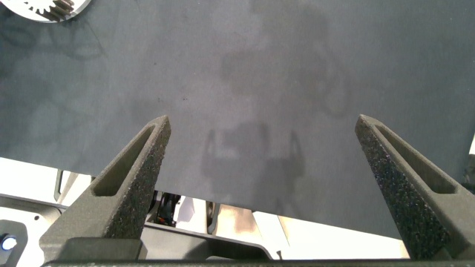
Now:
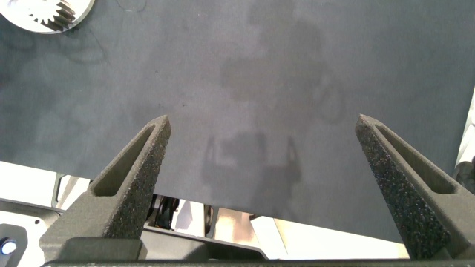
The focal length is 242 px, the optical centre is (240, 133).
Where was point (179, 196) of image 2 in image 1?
[179, 192]
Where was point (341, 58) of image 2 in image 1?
[349, 50]
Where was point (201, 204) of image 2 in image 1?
[202, 199]
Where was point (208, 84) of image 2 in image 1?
[209, 77]
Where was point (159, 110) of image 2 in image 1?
[158, 105]
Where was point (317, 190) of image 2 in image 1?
[321, 187]
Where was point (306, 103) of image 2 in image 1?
[311, 97]
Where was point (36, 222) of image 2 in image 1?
[36, 218]
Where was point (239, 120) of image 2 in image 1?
[241, 114]
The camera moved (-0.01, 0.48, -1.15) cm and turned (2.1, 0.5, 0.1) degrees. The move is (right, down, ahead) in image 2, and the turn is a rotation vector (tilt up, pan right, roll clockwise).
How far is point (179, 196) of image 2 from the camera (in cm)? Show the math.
Match in image 1: (179, 192)
Lens distortion: small
Without the rotation = (179, 192) rotated by (-2.1, -0.5, -0.1) degrees = (176, 202)
Parallax in y = 202 - 196 = 6 px, too small to triangulate
Depth by eye ~ 32.8 cm
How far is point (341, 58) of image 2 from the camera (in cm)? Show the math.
Match in image 1: (349, 50)
Lens distortion: small
Without the rotation = (349, 50) rotated by (-2.1, -0.5, -0.1) degrees = (345, 60)
Parallax in x = 345 - 341 = 4 px, too small to triangulate
Depth by eye ~ 32.3 cm
